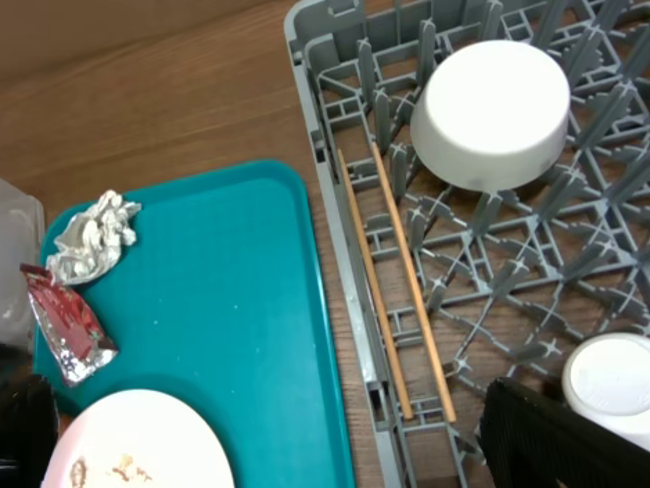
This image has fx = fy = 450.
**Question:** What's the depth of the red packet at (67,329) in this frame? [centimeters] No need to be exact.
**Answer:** 44 cm

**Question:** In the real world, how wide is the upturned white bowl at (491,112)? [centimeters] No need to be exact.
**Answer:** 10 cm

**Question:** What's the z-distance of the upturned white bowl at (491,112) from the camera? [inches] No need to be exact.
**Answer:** 13 in

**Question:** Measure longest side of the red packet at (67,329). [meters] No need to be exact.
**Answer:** 0.11 m

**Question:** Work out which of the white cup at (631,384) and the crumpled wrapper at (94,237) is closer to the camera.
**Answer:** the white cup

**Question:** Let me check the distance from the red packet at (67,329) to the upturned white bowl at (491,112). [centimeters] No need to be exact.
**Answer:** 42 cm

